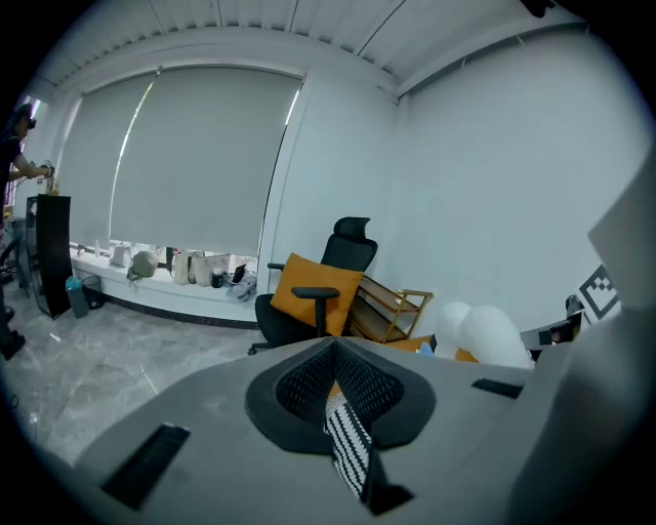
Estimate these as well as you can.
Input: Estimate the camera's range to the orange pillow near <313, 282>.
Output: Approximately 88.2 cm
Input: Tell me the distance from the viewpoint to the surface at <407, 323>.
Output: Approximately 100.7 cm
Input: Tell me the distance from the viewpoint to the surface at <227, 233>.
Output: Approximately 121.3 cm
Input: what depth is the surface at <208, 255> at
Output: Approximately 111.5 cm
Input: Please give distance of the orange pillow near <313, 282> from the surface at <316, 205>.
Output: Approximately 64.4 cm
